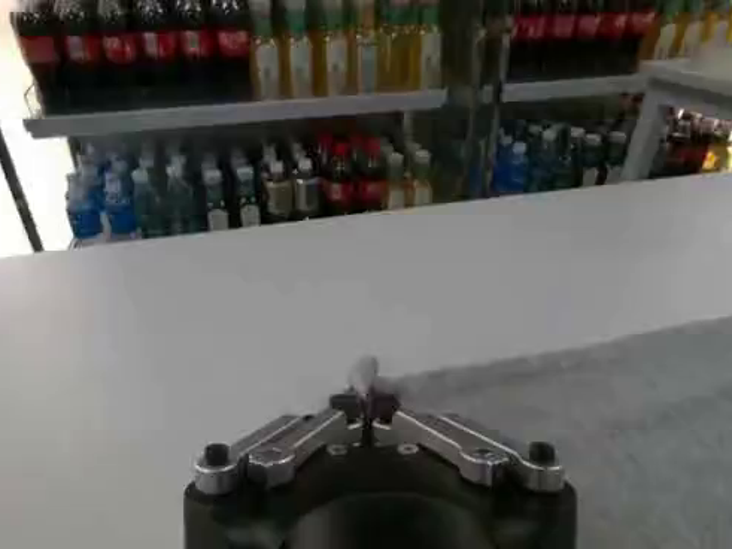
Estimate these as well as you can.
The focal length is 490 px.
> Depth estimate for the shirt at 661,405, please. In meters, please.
Approximately 0.22 m
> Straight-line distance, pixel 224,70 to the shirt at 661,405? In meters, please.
Approximately 1.01 m
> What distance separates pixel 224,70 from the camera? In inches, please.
Approximately 40 in
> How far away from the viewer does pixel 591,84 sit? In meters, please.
Approximately 1.22 m
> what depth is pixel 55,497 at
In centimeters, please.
Approximately 18 cm
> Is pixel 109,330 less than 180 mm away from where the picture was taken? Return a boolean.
False
